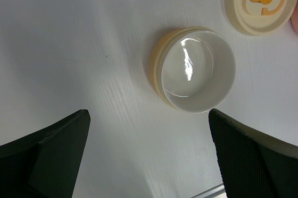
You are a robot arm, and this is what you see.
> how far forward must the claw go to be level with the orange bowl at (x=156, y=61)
4.5 in
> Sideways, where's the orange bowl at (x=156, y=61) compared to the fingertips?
right 0.5 in
